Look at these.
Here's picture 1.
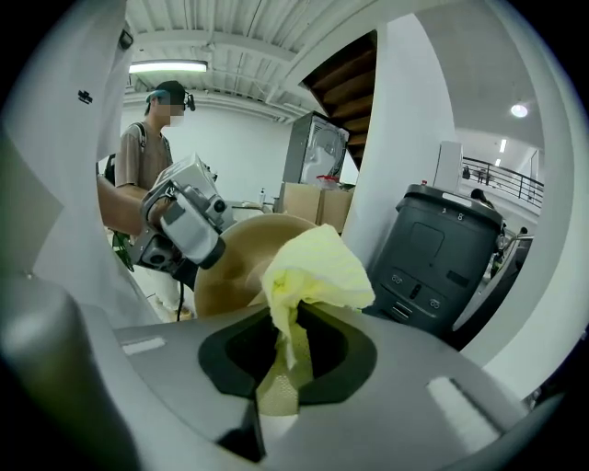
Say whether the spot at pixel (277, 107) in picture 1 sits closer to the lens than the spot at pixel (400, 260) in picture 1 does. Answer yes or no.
no
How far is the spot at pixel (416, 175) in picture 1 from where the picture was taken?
88.0 centimeters
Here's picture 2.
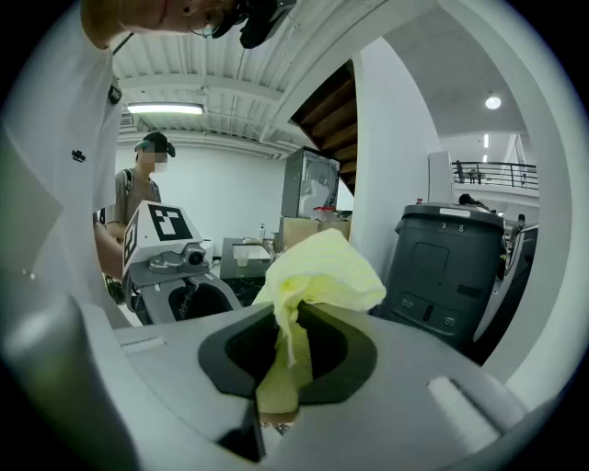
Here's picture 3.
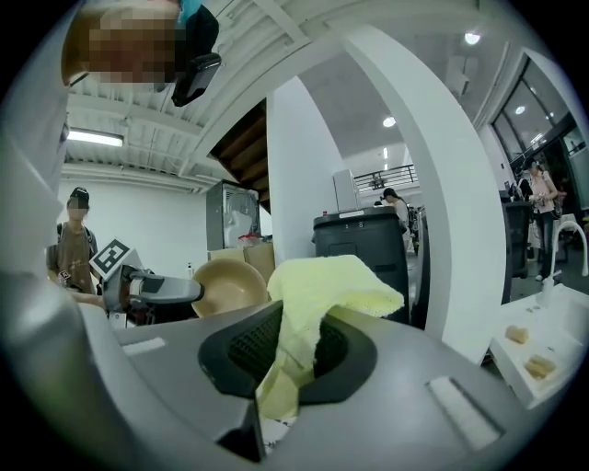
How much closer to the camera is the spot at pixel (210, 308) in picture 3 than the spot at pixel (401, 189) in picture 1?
65.2 centimeters
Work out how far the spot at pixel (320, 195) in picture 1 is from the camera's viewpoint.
74.1 centimeters
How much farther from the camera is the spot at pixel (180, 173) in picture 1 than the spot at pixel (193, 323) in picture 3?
6.8 centimeters
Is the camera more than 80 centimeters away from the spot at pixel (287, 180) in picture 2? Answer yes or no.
yes
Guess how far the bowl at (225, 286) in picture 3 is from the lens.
21.6 centimeters
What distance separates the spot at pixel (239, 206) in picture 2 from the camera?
291.7 centimeters
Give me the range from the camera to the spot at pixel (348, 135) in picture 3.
374.8 centimeters
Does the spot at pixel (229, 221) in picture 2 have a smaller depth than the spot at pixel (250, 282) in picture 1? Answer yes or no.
no
